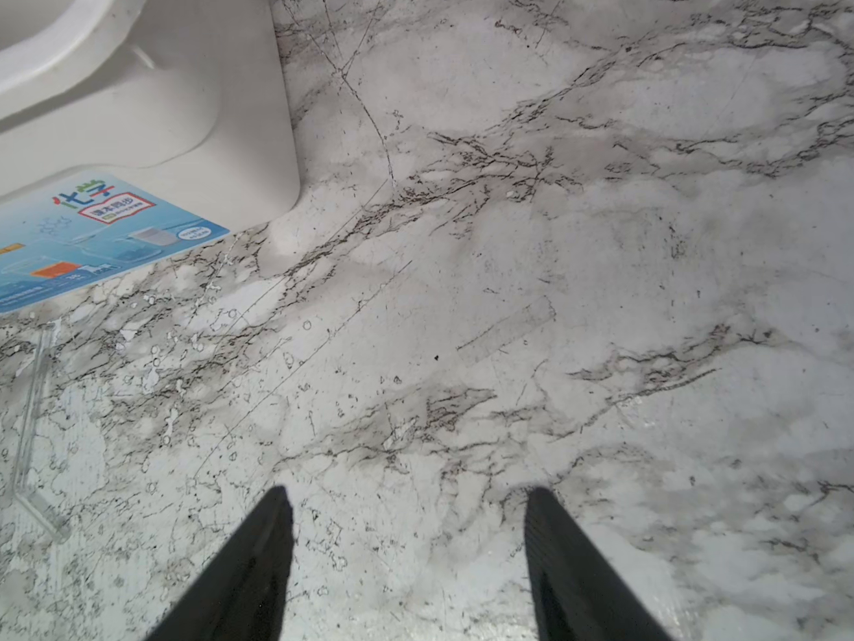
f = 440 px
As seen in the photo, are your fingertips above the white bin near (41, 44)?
No.
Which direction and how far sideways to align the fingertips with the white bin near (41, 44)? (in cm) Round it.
Roughly 10 cm left for the white bin.
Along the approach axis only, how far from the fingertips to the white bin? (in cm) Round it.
7 cm ahead.
